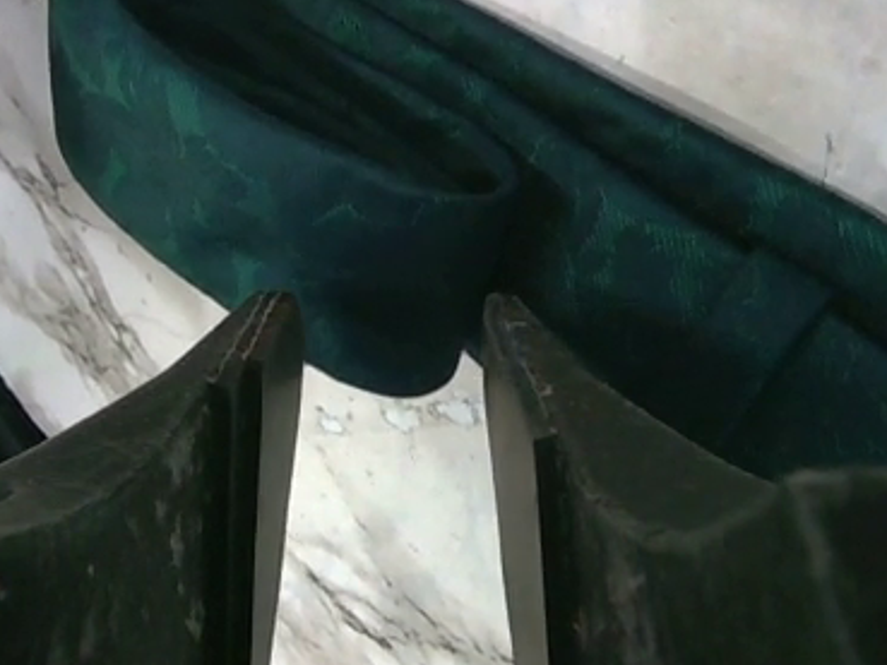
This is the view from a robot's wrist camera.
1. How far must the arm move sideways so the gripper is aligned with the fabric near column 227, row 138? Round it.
It's 1 inch left.
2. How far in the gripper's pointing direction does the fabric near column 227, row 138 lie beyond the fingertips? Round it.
Something like 1 inch.
